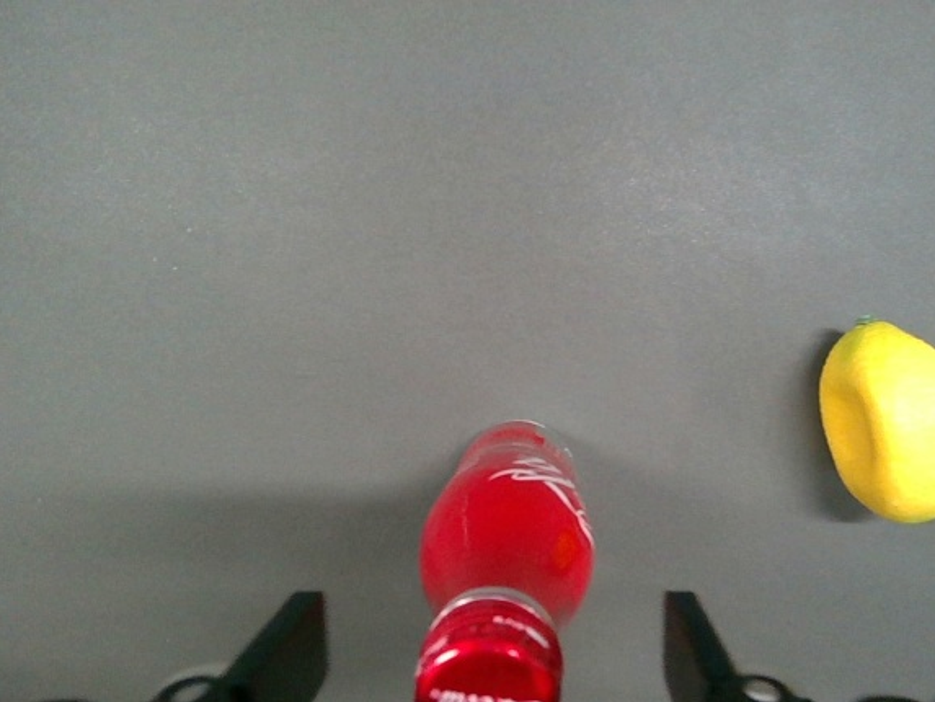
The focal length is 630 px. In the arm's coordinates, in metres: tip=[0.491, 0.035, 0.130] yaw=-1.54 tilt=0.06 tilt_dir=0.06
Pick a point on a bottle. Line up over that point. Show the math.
Bottle: at (498, 562)
Spot straight below the gripper: (486, 608)
Offset right in the picture ≈ 0.003 m
Offset up in the picture ≈ 0.015 m
Picture right, in the arm's axes = (cos(yaw), sin(yaw)) = (cos(-1.54), sin(-1.54)) = (0.031, -1.000)
Picture up, in the arm's axes = (-sin(yaw), cos(yaw)) = (1.000, 0.031)
Move = offset right × picture right + offset up × picture up = 0.003 × (0.031, -1.000) + 0.015 × (1.000, 0.031) = (0.015, -0.003) m
Goal = tip + move = (0.491, 0.035) + (0.015, -0.003) = (0.506, 0.032) m
Distance to move = √(0.015² + (-0.003)²) = 0.015 m
Already lined up (within 0.02 m)? 0.015 < 0.02, so yes
